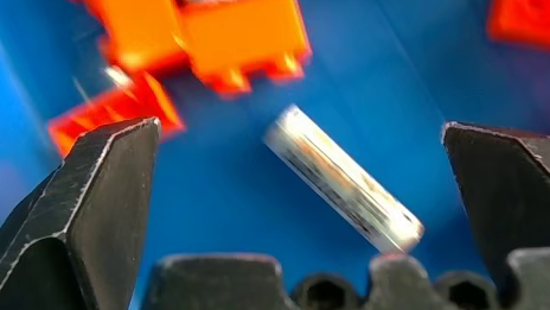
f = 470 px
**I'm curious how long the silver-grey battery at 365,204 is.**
Looks like 4.8 centimetres.

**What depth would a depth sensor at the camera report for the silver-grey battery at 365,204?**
12.0 centimetres from the camera.

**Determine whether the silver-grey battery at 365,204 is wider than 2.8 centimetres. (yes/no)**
No.

